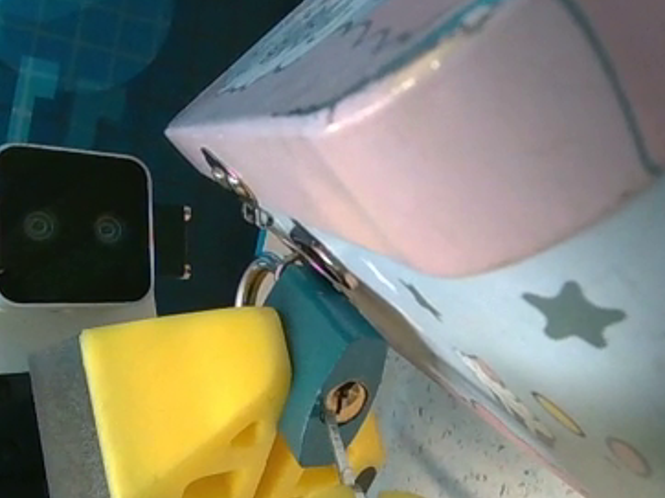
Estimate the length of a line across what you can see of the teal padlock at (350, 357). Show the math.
True size ≈ 1.6 cm
Edge pixels: (292, 364), (387, 353)
Apparent size = √((387 - 292)² + (364 - 353)²) = 96 px
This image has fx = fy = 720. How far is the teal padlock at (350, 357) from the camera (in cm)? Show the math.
Depth = focal length × true size / apparent size = 720 × 1.6 / 96 = 12.0 cm
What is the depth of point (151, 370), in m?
0.121
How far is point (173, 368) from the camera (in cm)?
12.0
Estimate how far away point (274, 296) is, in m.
0.126
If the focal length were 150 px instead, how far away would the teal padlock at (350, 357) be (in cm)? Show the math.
Depth = focal length × true size / apparent size = 150 × 1.6 / 96 = 2.5 cm
